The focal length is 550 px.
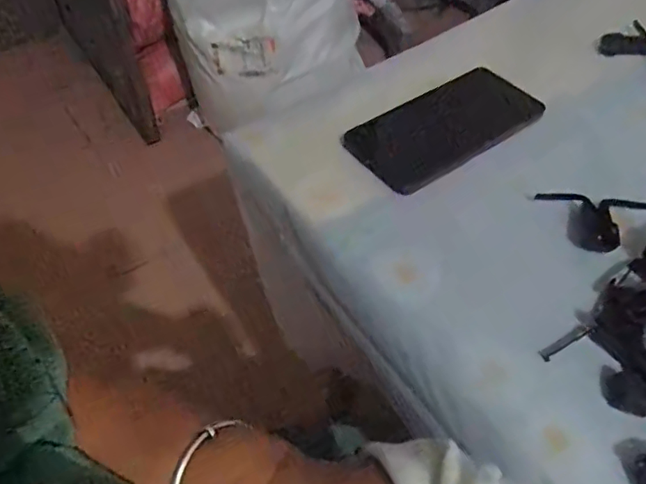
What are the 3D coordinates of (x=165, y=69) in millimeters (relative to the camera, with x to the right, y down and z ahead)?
(-336, -369, 1170)

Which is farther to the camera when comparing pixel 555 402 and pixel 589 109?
pixel 589 109

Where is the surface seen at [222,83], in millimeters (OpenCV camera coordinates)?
(-195, -308, 1066)

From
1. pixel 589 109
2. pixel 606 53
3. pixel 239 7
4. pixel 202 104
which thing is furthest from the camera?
pixel 202 104

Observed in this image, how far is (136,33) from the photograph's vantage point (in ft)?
3.644

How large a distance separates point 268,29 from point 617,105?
2.099 ft

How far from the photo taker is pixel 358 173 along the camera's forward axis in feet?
1.373

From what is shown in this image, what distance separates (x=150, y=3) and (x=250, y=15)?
274 millimetres

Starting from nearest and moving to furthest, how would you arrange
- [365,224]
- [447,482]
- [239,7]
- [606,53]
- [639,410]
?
[447,482] → [639,410] → [365,224] → [606,53] → [239,7]

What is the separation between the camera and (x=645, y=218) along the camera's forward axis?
39.5 centimetres

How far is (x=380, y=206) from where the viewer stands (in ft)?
1.309

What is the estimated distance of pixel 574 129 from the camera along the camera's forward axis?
0.453 m

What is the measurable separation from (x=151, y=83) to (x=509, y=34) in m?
0.884

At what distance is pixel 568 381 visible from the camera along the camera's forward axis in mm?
326

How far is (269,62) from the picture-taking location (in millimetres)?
1012

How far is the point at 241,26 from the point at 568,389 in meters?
0.832

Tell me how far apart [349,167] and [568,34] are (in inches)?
11.22

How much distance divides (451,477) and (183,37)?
39.31 inches

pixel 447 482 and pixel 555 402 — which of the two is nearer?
pixel 447 482

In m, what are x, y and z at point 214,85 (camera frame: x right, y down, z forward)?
(-0.213, -0.309, 1.080)

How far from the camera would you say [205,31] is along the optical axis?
0.956 metres

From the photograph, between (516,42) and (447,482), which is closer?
(447,482)

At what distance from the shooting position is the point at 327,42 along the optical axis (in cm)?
102.7
